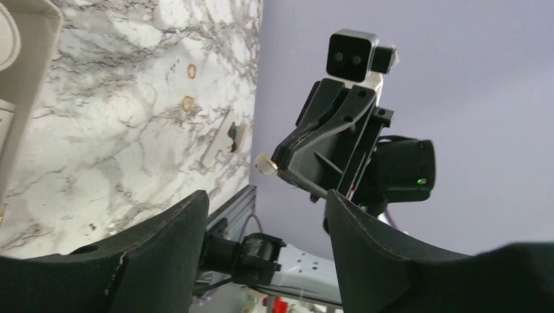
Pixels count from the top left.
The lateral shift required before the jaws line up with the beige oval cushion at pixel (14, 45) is 0.125 m to the left.
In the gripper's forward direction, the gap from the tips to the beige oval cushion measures 0.053 m.
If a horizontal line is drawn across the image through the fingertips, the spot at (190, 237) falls below it.
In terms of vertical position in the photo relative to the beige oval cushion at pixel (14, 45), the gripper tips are further down.
